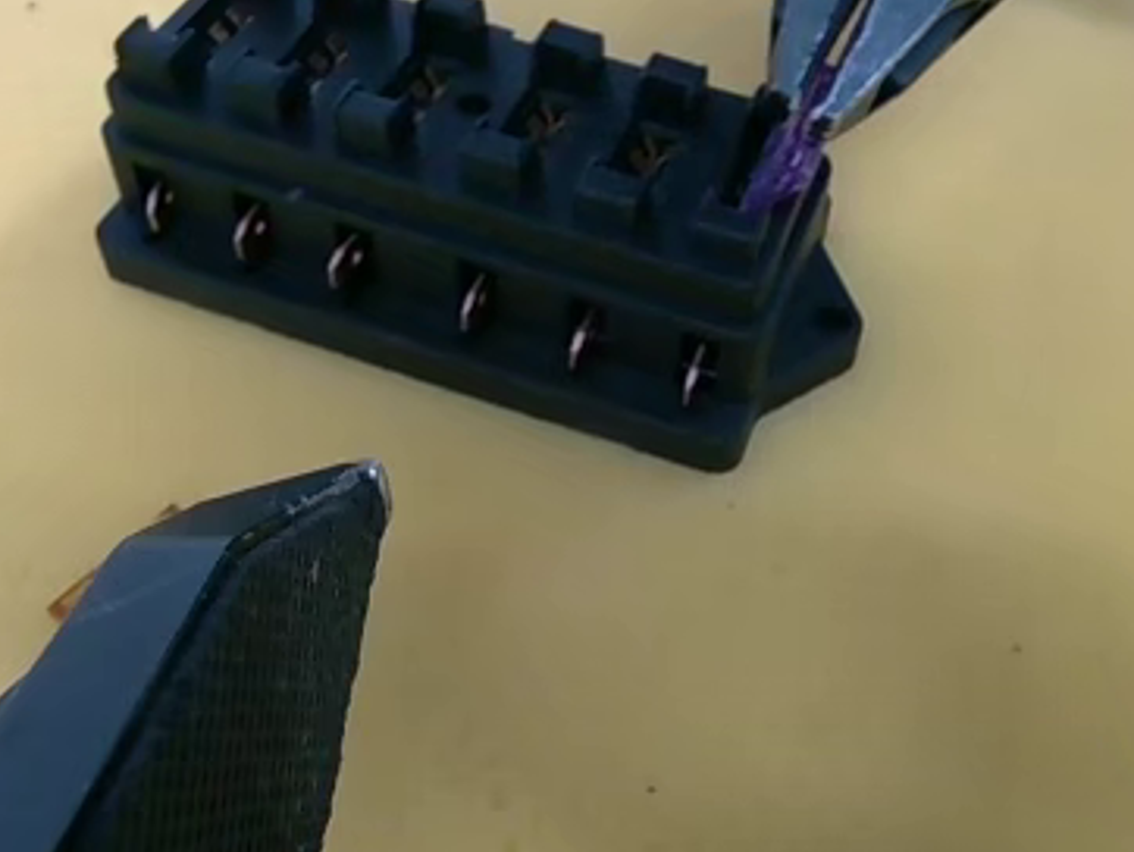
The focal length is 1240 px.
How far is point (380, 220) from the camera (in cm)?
16.2
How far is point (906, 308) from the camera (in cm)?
18.4
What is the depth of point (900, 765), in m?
0.140
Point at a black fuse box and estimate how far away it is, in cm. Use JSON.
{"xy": [490, 214], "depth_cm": 15.6}
